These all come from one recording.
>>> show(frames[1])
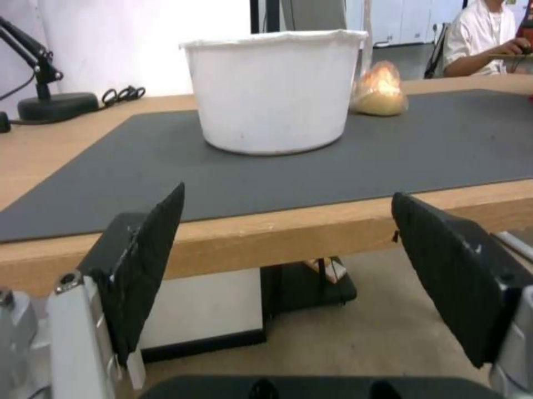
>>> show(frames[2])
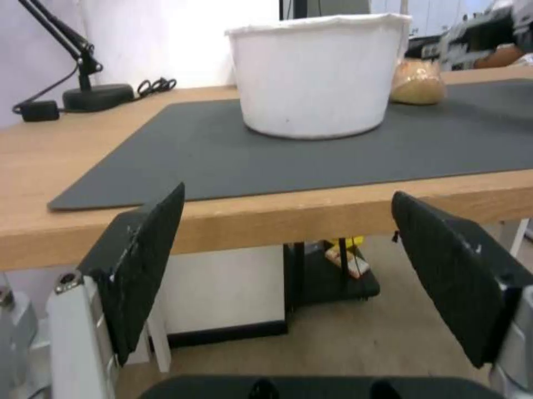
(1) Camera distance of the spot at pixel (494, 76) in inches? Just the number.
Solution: 26.0
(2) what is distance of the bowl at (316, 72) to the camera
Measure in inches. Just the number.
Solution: 11.1
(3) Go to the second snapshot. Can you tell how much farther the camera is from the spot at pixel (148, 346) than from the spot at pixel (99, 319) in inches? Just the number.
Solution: 39.4
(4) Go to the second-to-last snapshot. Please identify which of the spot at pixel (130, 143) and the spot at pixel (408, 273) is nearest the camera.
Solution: spot at pixel (130, 143)
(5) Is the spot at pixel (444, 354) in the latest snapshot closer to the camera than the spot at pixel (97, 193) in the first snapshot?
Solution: no
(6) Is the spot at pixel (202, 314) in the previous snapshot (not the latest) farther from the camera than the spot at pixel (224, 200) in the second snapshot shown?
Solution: yes
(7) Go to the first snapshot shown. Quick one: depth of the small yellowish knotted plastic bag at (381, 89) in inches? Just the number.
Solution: 17.0
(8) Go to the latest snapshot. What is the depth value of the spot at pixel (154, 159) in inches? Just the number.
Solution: 11.8
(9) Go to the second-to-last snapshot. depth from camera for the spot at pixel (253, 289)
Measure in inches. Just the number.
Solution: 40.9
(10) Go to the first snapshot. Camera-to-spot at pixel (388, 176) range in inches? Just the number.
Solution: 10.2
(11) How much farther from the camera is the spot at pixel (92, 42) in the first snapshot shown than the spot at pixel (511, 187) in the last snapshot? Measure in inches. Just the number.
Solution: 18.9
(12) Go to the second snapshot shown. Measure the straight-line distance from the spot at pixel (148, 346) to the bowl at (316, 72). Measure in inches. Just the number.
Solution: 43.1
